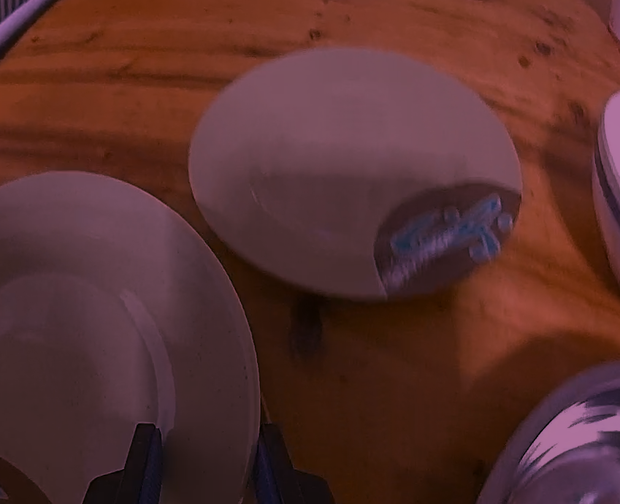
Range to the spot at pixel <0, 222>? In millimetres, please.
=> 129 mm.
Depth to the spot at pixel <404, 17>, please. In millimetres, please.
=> 285 mm.
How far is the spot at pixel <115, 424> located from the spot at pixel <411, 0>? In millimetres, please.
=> 337 mm.
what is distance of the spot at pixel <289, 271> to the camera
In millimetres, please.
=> 164 mm.
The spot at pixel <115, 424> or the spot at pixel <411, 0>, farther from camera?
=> The spot at pixel <411, 0>.
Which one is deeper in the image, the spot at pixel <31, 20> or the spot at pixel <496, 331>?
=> The spot at pixel <31, 20>.
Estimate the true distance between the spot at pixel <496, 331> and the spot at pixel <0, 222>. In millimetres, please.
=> 192 mm.
